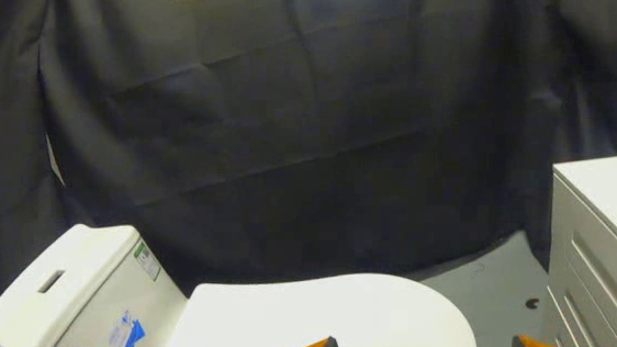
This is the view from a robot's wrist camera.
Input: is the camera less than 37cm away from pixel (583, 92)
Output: no
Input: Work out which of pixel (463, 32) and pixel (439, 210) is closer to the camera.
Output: It looks like pixel (463, 32) is nearer.
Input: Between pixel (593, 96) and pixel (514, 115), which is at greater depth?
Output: Pixel (514, 115) lies farther out.
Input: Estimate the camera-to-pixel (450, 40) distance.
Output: I'd estimate 93.6cm.
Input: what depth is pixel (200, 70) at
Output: About 101.2cm.
